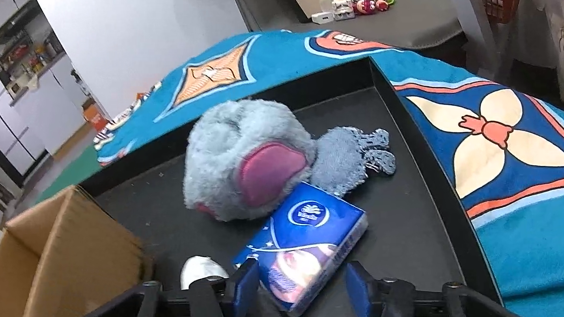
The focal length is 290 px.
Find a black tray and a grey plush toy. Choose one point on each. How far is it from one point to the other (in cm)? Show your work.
Black tray: pixel (424, 227), depth ≈ 16.0 cm
Grey plush toy: pixel (251, 160), depth ≈ 16.3 cm
Difference in the image plane ≈ 10.7 cm
Depth difference = 16.3 − 16.0 = 0.3 cm
Distance = √(difference in the image plane² + depth difference²) = √(10.7² + 0.3²) = 10.7 cm
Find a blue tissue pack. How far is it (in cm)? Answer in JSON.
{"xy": [302, 247], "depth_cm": 15.4}
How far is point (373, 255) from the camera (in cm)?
16.0
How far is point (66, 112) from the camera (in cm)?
179.2
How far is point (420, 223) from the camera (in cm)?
16.2
